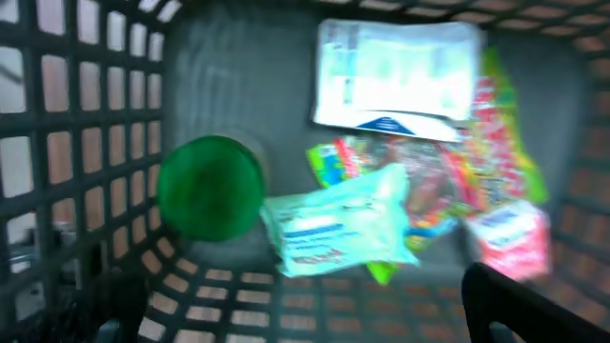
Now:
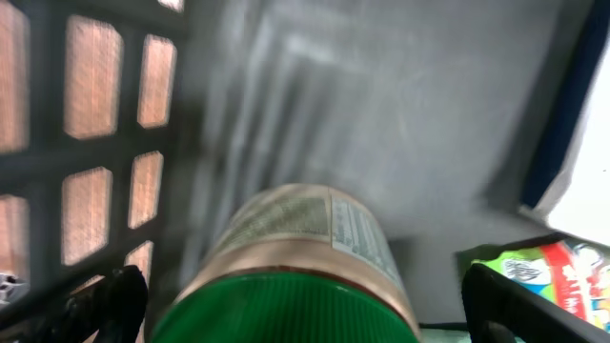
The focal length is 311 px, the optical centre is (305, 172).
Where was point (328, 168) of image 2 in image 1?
[236, 122]
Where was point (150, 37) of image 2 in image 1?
[149, 73]
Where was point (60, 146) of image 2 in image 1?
[127, 110]
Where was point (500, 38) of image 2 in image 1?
[296, 54]
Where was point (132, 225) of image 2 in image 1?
[149, 152]
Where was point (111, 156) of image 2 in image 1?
[140, 118]
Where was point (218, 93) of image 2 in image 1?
[180, 95]
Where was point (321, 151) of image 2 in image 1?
[231, 115]
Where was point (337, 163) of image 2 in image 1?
[240, 119]
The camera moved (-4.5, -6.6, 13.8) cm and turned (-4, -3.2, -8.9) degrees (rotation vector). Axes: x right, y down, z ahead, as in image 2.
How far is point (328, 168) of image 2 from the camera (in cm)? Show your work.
Same point in image 1: (236, 122)
Lens distortion: small
With the camera's turn undone = (236, 122) rotated by (4, 3.2, 8.9) degrees = (263, 91)
Shift in y = 91 - 168 = -77 px
Pixels from centre = 91 - 172 = -81 px
Depth = (focal length × move down - pixels from centre × move ahead) / shift = (311 × (-6.6) - (-81) × 13.8) / (-77) = (-2052.6 - (-1117.8)) / (-77) = -934.8 / (-77) = 12.1 cm
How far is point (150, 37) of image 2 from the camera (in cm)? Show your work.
Same point in image 1: (149, 73)
Lens distortion: small
With the camera's turn undone = (149, 73) rotated by (4, 3.2, 8.9) degrees = (185, 29)
Shift in x = 185 - 150 = 35 px
Pixels from centre = 185 - 305 = -120 px
Depth = (focal length × move right - pixels from centre × move ahead) / shift = (311 × (-4.5) - (-120) × 13.8) / 35 = (-1399.5 - (-1656)) / 35 = 256.5 / 35 = 7.3 cm
